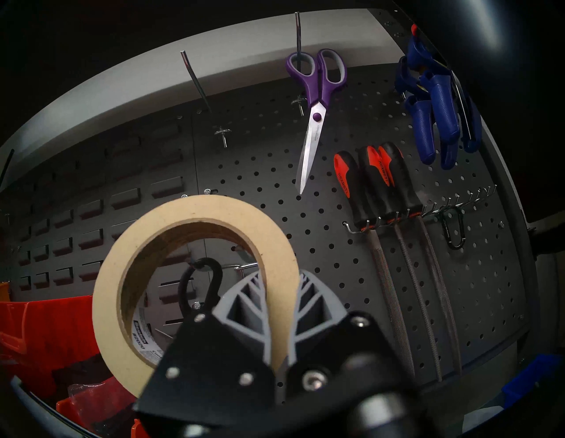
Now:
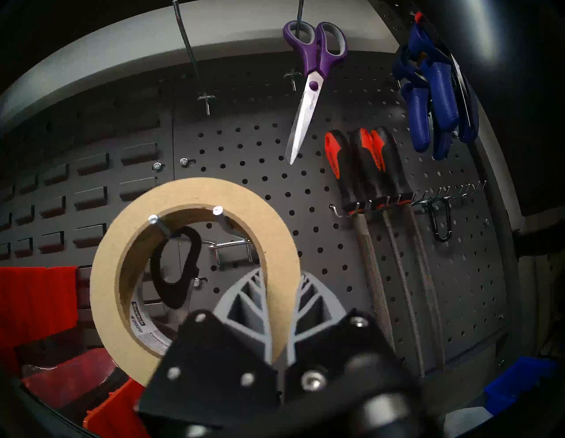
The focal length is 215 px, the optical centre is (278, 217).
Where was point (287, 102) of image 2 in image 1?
[296, 128]
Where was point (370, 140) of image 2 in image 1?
[377, 157]
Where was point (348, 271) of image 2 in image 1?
[365, 283]
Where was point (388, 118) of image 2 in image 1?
[395, 131]
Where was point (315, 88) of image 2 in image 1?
[319, 119]
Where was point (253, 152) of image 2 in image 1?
[269, 178]
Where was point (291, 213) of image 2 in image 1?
[307, 232]
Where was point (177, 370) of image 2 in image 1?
on the gripper
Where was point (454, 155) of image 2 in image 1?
[465, 160]
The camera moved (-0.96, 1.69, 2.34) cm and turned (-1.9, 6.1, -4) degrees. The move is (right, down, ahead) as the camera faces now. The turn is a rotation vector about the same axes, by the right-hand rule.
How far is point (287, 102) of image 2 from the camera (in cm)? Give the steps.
Match in image 1: (296, 128)
Lens distortion: small
Corrected for the turn = (296, 128) rotated by (1.9, -6.1, 4) degrees = (280, 121)
Parallax in y = 121 − 102 = 19 px
Pixels from centre = 121 − 217 = -96 px
Depth = (focal length × move down − pixels from centre × move ahead) / parallax = (215 × 1.69 − (-96) × 2.34) / 19 = (363.35 − (-224.64)) / 19 = 587.99 / 19 = 30.9 cm
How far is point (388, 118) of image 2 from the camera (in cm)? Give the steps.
Match in image 1: (395, 131)
Lens distortion: too large to triangulate
Estimated depth ≈ 30.4 cm
